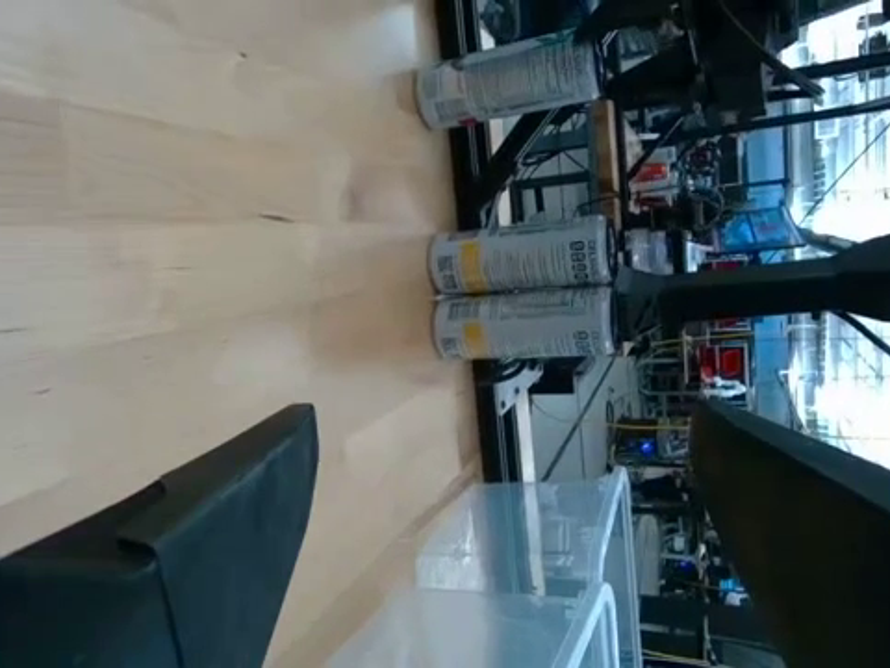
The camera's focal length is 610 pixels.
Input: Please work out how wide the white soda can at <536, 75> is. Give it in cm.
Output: About 5.4 centimetres.
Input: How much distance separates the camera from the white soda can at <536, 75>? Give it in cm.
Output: Estimated at 48.5 centimetres.
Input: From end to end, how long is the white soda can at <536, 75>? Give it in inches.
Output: close to 6.0 inches
